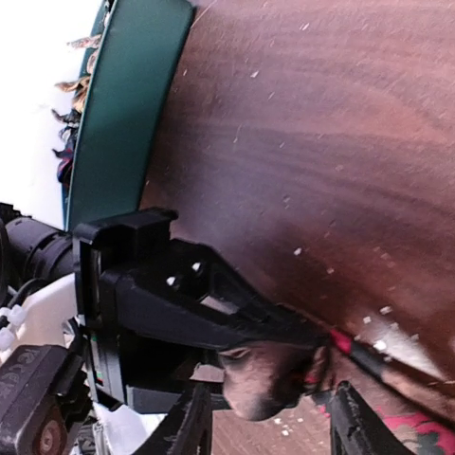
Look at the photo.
Which ways, and how much each, should the gripper shift so its fingertips land on the dark green tray seen at (147,30)?
=> left: 11.4 centimeters, up: 15.5 centimeters, forward: 24.3 centimeters
